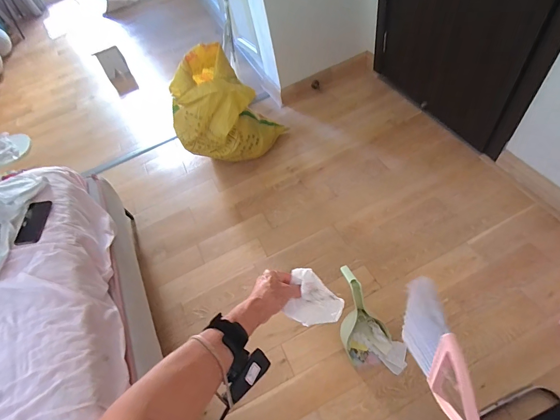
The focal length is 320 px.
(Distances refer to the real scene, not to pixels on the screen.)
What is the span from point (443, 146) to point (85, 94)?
8.296ft

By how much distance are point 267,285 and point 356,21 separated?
73.82 inches

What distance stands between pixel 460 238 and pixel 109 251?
1365mm

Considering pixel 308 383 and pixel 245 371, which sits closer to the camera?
pixel 245 371

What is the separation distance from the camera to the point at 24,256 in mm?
990

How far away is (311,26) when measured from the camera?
5.903 ft

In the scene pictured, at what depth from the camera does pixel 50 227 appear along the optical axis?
1063 millimetres

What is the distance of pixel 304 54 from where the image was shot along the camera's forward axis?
6.190 ft

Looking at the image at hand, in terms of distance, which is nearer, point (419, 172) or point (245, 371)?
point (245, 371)

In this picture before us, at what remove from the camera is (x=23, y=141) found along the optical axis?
166.5 centimetres

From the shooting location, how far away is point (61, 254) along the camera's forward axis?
3.356ft

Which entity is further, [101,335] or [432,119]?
[432,119]

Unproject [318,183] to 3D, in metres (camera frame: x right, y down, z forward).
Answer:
(0.193, -0.133, 1.582)

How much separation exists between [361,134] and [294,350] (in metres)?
1.18

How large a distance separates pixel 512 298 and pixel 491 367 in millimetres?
256

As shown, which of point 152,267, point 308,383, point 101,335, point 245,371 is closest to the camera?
point 245,371

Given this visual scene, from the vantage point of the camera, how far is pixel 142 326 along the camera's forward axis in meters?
1.05

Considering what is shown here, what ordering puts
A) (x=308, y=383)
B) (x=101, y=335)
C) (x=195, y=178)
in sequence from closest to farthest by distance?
(x=101, y=335)
(x=308, y=383)
(x=195, y=178)

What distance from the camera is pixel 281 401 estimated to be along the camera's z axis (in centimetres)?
110.4

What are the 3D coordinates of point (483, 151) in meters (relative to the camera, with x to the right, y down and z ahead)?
(0.949, -0.272, 1.479)

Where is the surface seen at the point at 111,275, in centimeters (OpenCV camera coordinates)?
(-58.1, 22.7, 109.8)

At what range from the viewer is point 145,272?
1512 mm

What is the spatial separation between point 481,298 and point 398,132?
924 millimetres
